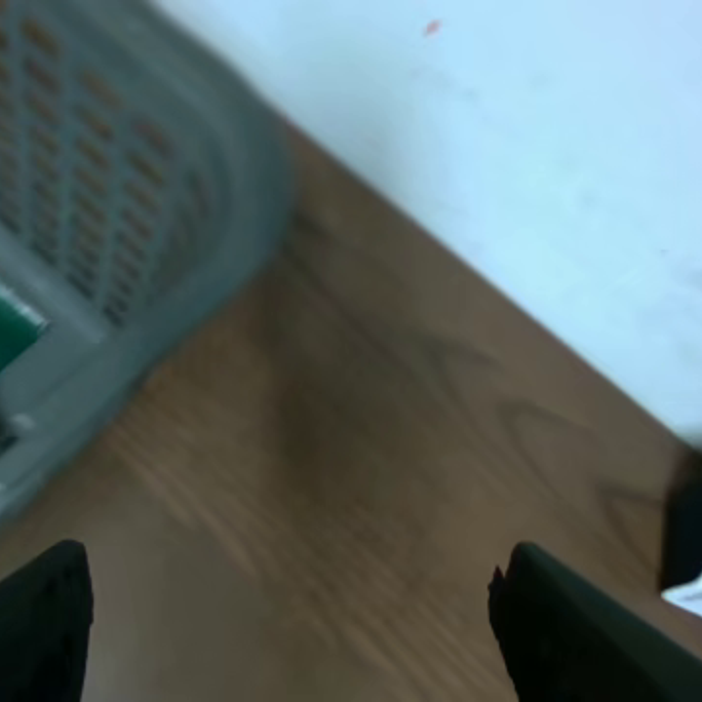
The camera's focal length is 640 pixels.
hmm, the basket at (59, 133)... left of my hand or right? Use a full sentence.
Relative to my fingers, the basket at (59, 133) is on my left.
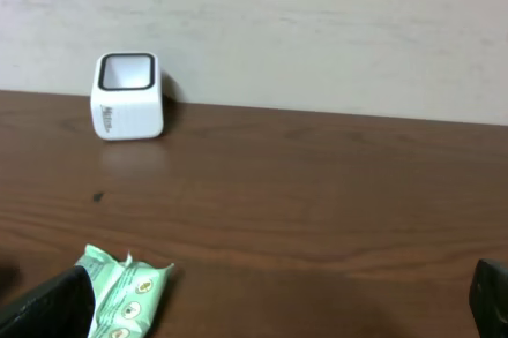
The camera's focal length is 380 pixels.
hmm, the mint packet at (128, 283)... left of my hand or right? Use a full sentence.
Relative to my fingers, the mint packet at (128, 283) is on my left.
